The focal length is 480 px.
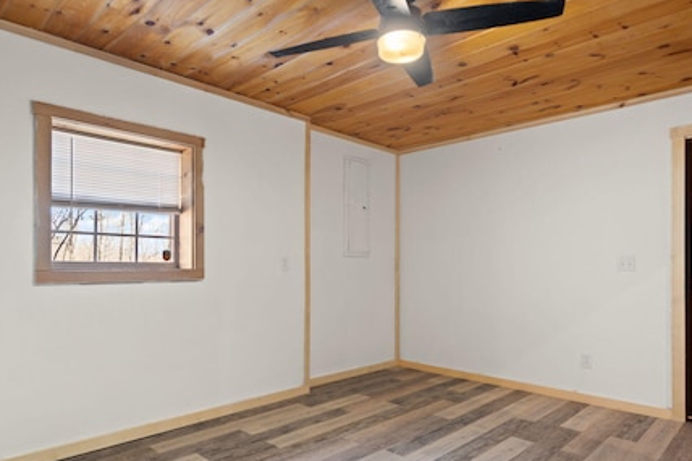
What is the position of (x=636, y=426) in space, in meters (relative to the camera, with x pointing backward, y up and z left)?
(-3.33, -1.41, -2.07)

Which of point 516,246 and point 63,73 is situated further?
point 516,246

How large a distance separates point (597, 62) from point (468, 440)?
2.57m

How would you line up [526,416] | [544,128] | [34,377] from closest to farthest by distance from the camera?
[34,377] → [526,416] → [544,128]

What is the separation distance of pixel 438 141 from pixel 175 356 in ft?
11.1

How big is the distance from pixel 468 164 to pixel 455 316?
155 centimetres

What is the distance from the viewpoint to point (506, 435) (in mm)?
3105

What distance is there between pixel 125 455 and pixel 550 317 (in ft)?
11.6

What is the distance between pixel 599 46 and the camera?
2947mm

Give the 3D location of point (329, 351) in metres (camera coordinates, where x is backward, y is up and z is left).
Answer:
(-4.57, -1.20, 0.17)

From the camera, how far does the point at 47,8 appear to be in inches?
101

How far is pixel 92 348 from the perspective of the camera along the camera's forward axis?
290 cm

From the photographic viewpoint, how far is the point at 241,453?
2.77 metres

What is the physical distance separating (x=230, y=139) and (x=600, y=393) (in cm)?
363

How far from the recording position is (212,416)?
3409mm

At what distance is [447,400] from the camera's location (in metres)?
3.92

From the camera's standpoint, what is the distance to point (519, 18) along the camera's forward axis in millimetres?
2066

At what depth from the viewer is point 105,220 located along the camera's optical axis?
125 inches

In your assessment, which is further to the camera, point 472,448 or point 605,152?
point 605,152

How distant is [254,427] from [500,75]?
2967 mm

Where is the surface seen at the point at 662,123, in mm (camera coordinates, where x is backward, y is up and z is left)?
(-3745, 797, -2404)

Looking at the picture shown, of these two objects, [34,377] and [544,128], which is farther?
[544,128]

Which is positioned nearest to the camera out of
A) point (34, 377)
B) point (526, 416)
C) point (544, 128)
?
point (34, 377)
